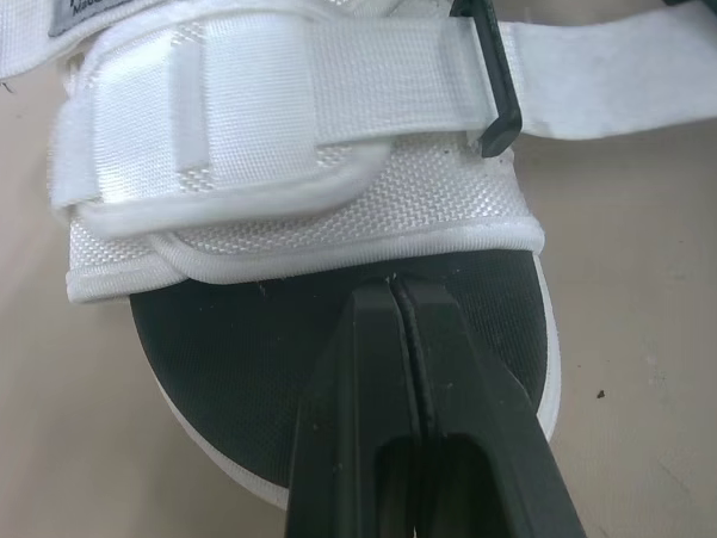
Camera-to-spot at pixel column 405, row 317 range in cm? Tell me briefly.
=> I'd estimate 7.0 cm.
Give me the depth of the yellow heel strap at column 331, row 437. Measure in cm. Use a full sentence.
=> I don't see the yellow heel strap anywhere in the frame.
